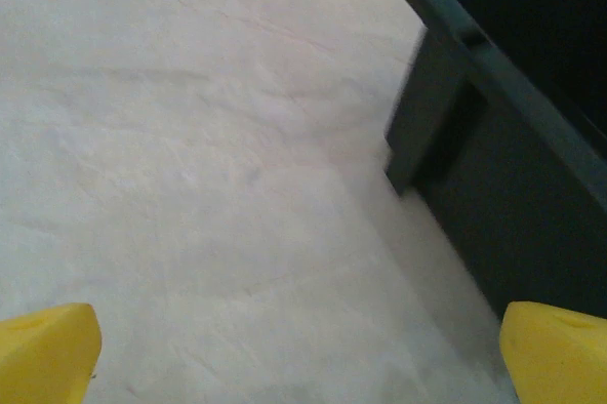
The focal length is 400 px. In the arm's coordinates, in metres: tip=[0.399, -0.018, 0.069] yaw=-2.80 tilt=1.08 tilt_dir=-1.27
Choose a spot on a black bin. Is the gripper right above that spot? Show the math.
Black bin: pixel (549, 130)
Going straight down, the gripper lands at: (290, 365)
Gap right in the picture ≈ 0.056 m
Gap up in the picture ≈ 0.035 m
Picture right, in the arm's axes = (cos(yaw), sin(yaw)) = (cos(-2.80), sin(-2.80)) = (-0.942, -0.335)
Picture up, in the arm's axes = (-sin(yaw), cos(yaw)) = (0.335, -0.942)
Move = gap right * picture right + gap up * picture up = 0.056 * (-0.942, -0.335) + 0.035 * (0.335, -0.942) = (-0.041, -0.052) m
Goal = tip + move = (0.399, -0.018) + (-0.041, -0.052) = (0.358, -0.070) m
Distance to move = sqrt((-0.041)^2 + (-0.052)^2) = 0.066 m
Lined up (within 0.02 m)? 0.066 >= 0.02, so no
